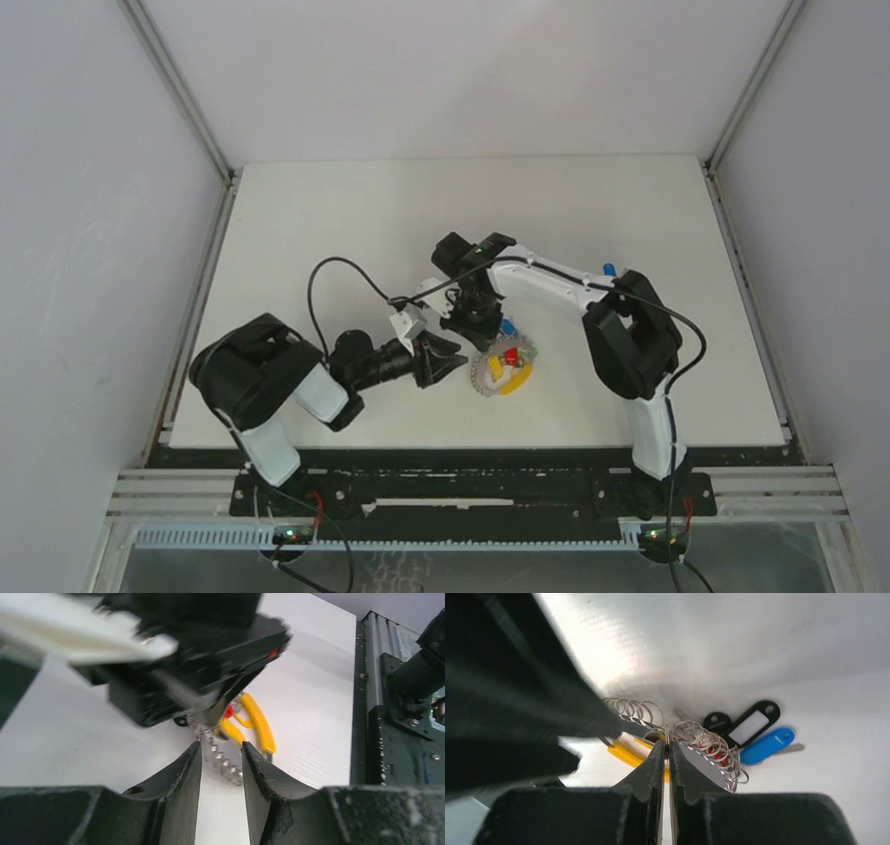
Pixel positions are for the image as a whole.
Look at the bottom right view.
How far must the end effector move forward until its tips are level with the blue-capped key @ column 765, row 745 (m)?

0.018 metres

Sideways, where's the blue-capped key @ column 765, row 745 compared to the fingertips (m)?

0.081 metres to the right

